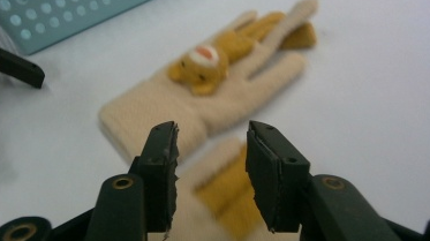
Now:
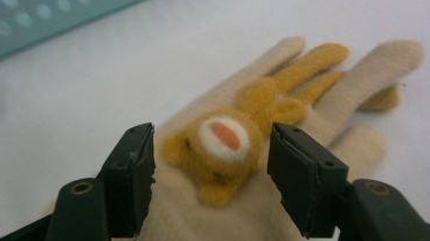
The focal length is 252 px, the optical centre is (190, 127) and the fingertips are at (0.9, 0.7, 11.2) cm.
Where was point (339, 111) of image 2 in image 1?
[272, 40]
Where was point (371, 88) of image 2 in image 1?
[290, 25]
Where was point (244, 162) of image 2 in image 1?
[216, 67]
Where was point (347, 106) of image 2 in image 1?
[277, 37]
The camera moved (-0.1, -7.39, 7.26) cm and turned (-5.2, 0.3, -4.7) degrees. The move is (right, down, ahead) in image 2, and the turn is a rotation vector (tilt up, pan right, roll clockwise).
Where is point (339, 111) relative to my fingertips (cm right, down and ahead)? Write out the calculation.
In image 1: (272, 40)
Lens distortion: small
With the camera's turn undone = (272, 40) rotated by (5.2, -0.3, 4.7) degrees = (281, 21)
Disparity in y = 21 - 111 = -90 px
Pixels from centre = 21 - 127 = -106 px
Depth = (focal length * move down - pixels from centre * move ahead) / disparity = (252 * (-7.39) - (-106) * 7.26) / (-90) = (-1862.28 - (-769.56)) / (-90) = -1092.72 / (-90) = 12.1 cm
Right of the camera = (x - centre x) * depth / focal length = (339 - 190) * 12.1 / 252 = 7.2 cm
Down from the camera = (y - centre y) * depth / focal length = (111 - 127) * 12.1 / 252 = -0.8 cm
Offset = (right, down, depth) - fingertips = (7.2, -0.8, 12.1) - (0.9, 0.7, 11.2) = (6.3, -1.5, 0.9) cm
Would closing now pinch that exact spot? no
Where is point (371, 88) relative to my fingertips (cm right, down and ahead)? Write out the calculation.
In image 1: (290, 25)
Lens distortion: small
With the camera's turn undone = (290, 25) rotated by (5.2, -0.3, 4.7) degrees = (302, 7)
Disparity in y = 7 - 88 = -81 px
Pixels from centre = 7 - 127 = -120 px
Depth = (focal length * move down - pixels from centre * move ahead) / disparity = (252 * (-7.39) - (-120) * 7.26) / (-81) = (-1862.28 - (-871.2)) / (-81) = -991.08 / (-81) = 12.2 cm
Right of the camera = (x - centre x) * depth / focal length = (371 - 190) * 12.2 / 252 = 8.8 cm
Down from the camera = (y - centre y) * depth / focal length = (88 - 127) * 12.2 / 252 = -1.9 cm
Offset = (right, down, depth) - fingertips = (8.8, -1.9, 12.2) - (0.9, 0.7, 11.2) = (7.9, -2.6, 1.0) cm
Would closing now pinch that exact spot? no
